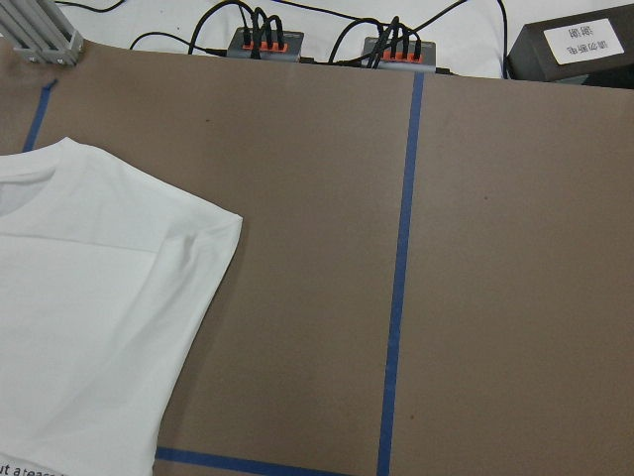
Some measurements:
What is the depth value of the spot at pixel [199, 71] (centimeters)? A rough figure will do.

Around 50 cm.

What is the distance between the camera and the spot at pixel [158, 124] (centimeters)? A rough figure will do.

Depth: 49 cm.

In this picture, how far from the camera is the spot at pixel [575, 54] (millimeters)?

527 mm from the camera.

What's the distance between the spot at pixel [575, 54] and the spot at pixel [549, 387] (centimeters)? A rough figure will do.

It comes to 38 cm.

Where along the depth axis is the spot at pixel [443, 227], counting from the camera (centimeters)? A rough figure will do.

Close to 44 cm.

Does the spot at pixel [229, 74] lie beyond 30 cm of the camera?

yes

